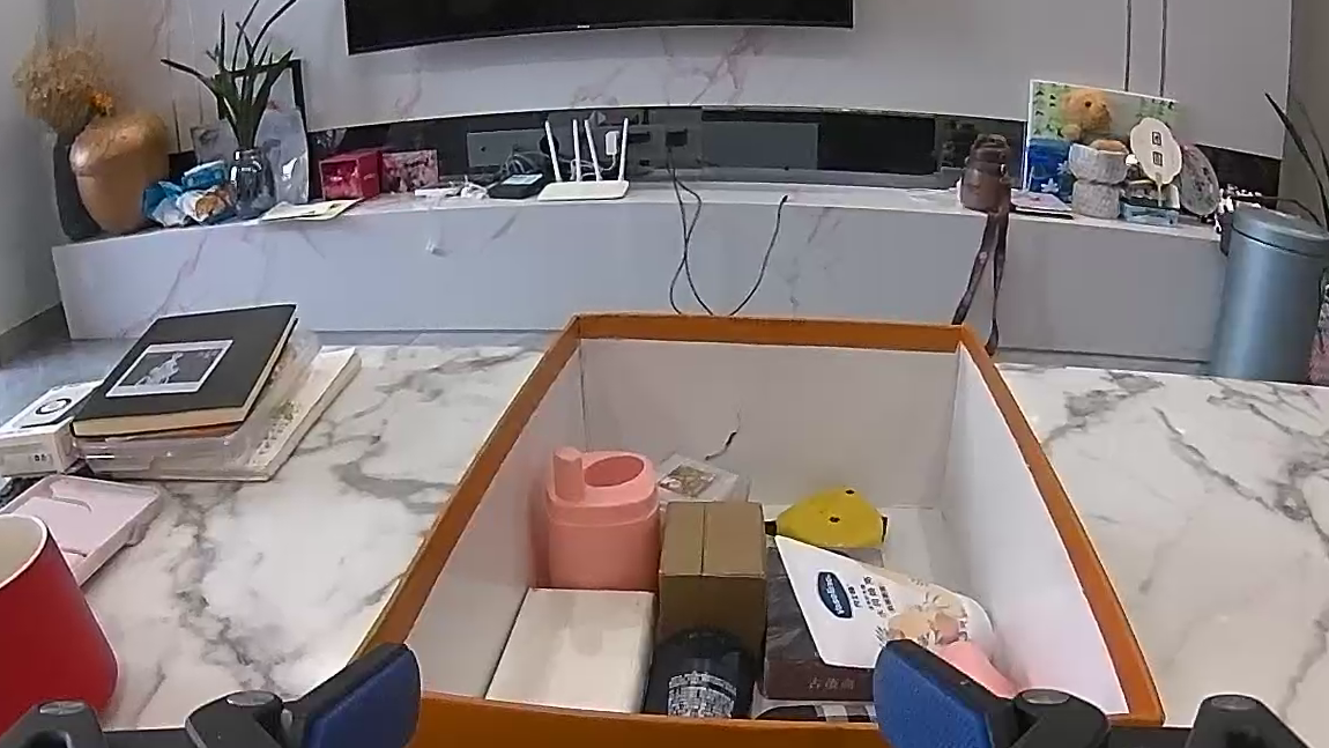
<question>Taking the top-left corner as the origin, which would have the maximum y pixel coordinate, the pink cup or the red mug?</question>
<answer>the red mug</answer>
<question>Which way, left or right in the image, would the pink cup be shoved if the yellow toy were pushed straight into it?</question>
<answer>left</answer>
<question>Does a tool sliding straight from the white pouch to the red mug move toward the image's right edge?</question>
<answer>no</answer>
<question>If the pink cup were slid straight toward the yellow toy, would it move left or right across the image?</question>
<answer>right</answer>
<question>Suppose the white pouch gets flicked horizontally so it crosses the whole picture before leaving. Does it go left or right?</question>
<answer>left</answer>
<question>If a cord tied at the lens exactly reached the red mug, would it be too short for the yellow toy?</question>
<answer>yes</answer>
